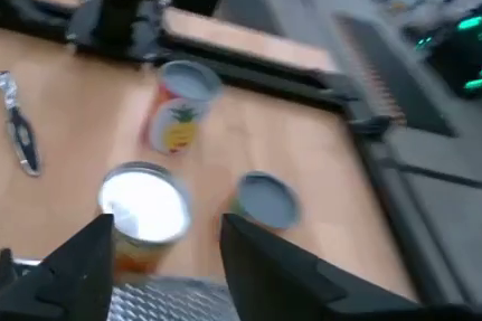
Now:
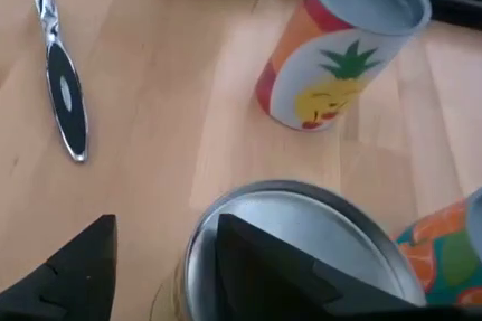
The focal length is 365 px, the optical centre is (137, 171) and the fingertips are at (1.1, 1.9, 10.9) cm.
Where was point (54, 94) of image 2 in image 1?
[16, 135]
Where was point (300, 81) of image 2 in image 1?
[163, 125]
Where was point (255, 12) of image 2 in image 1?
[141, 84]
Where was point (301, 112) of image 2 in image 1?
[167, 143]
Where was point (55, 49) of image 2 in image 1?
[15, 109]
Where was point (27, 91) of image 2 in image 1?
out of view
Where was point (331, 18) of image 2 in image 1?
[169, 92]
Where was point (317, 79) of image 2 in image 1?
[171, 124]
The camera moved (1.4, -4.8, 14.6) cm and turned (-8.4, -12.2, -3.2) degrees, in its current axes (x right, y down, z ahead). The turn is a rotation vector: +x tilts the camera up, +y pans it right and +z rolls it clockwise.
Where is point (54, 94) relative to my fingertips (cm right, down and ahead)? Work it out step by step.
Match in image 1: (16, 135)
Lens distortion: small
Corrected for the turn = (16, 135) rotated by (8.4, 12.2, 3.2) degrees = (99, 78)
Disparity in x = 99 - 54 = 45 px
Pixels from centre = 99 - 137 = -38 px
Depth = (focal length * move right - pixels from centre * move ahead) / disparity = (365 * 1.4 - (-38) * 14.6) / 45 = (511 - (-554.8)) / 45 = 1065.8 / 45 = 23.7 cm
Right of the camera = (x - centre x) * depth / focal length = (54 - 137) * 23.7 / 365 = -5.4 cm
Down from the camera = (y - centre y) * depth / focal length = (94 - 171) * 23.7 / 365 = -5.0 cm
Offset = (right, down, depth) - fingertips = (-5.4, -5.0, 23.7) - (1.1, 1.9, 10.9) = (-6.5, -6.9, 12.8) cm
If I closed now, would that point be between the fingertips? no
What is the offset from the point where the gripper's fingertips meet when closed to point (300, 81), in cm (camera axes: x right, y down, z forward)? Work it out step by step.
Match in image 1: (163, 125)
Lens distortion: small
Corrected for the turn = (163, 125) rotated by (8.4, 12.2, 3.2) degrees = (250, 70)
Disparity in x = 250 - 300 = -50 px
Pixels from centre = 250 - 137 = 113 px
Depth = (focal length * move right - pixels from centre * move ahead) / disparity = (365 * 1.4 - 113 * 14.6) / (-50) = (511 - 1649.8) / (-50) = -1138.8 / (-50) = 22.8 cm
Right of the camera = (x - centre x) * depth / focal length = (300 - 137) * 22.8 / 365 = 10.2 cm
Down from the camera = (y - centre y) * depth / focal length = (81 - 171) * 22.8 / 365 = -5.6 cm
Offset = (right, down, depth) - fingertips = (10.2, -5.6, 22.8) - (1.1, 1.9, 10.9) = (9.1, -7.5, 11.9) cm
If I closed now, would that point be between the fingertips? no
